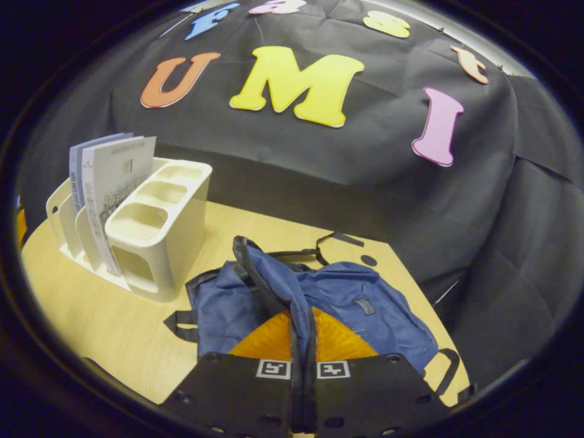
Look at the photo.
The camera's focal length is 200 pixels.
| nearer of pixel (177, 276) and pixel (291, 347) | pixel (291, 347) |
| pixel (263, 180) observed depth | 60.9 cm |
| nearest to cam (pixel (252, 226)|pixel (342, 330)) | pixel (342, 330) |
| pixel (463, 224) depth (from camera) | 55.1 cm |
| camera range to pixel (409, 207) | 58.8 cm |
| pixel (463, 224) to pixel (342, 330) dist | 77.0 cm |
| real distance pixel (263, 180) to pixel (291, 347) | 57.5 cm |
